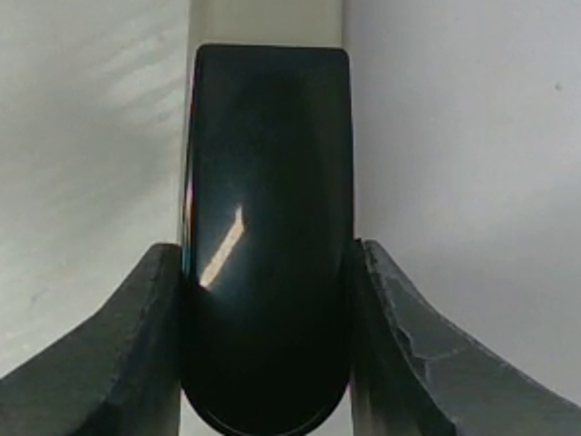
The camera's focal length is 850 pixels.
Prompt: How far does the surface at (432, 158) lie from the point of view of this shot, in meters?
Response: 0.183

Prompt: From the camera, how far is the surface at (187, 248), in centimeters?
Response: 12.9

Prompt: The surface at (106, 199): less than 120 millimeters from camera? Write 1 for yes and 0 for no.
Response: 0

